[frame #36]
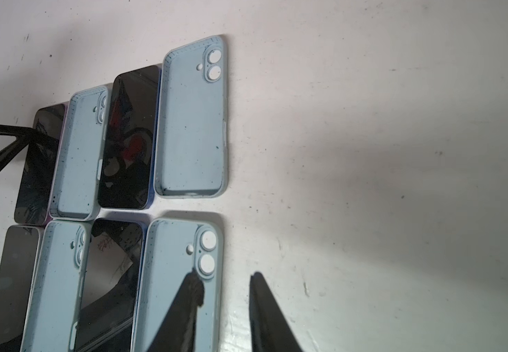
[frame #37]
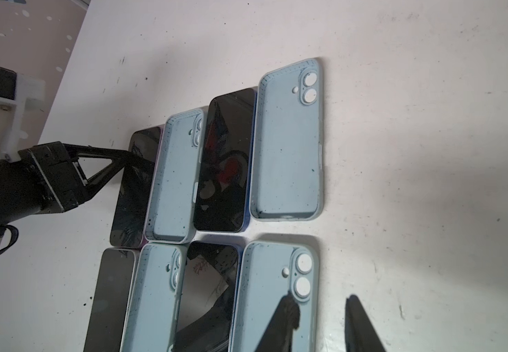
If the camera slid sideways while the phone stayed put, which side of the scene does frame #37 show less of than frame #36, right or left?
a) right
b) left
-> a
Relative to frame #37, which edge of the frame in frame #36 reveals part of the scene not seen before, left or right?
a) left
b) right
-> b
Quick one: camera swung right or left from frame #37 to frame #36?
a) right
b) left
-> a
